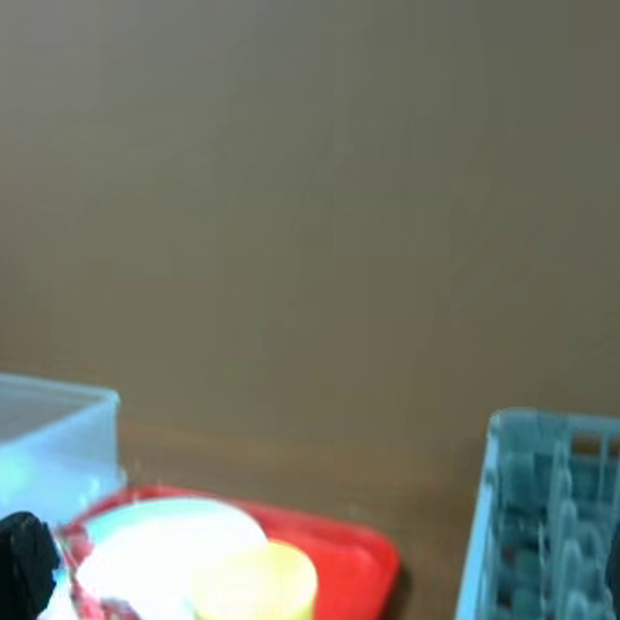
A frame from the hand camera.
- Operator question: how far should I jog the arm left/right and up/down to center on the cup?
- Left 1.8 in, down 8.6 in.
